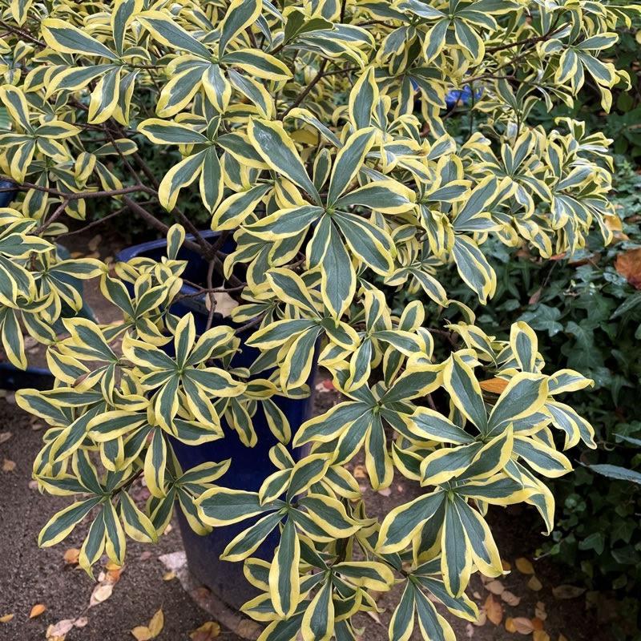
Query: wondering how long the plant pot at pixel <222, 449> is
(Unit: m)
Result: approx. 0.420 m
